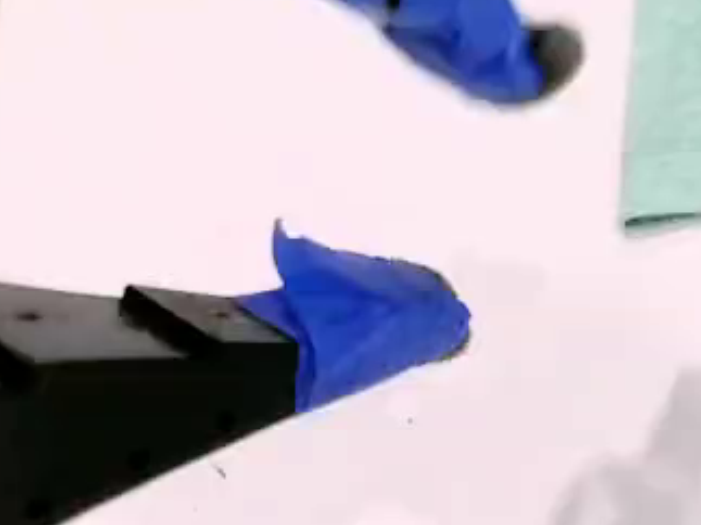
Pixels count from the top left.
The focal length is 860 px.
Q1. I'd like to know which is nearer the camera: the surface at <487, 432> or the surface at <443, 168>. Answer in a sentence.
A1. Of the two, the surface at <487, 432> and the surface at <443, 168>, the one nearest the camera is the surface at <487, 432>.

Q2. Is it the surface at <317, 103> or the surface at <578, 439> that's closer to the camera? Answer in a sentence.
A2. When the surface at <317, 103> and the surface at <578, 439> are compared by distance to the camera, the closer is the surface at <578, 439>.

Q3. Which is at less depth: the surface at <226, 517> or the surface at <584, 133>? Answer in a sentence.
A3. Of the surface at <226, 517> and the surface at <584, 133>, the one in front from the camera's view is the surface at <584, 133>.

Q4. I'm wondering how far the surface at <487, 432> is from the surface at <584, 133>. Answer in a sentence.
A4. The surface at <487, 432> lies at a distance from the surface at <584, 133> of about 7 cm.

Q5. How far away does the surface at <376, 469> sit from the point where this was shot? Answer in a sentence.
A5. The surface at <376, 469> appears at a camera distance of 21 cm.

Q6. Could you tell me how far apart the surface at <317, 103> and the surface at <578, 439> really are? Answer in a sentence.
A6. From the surface at <317, 103> to the surface at <578, 439> it is 14 cm.

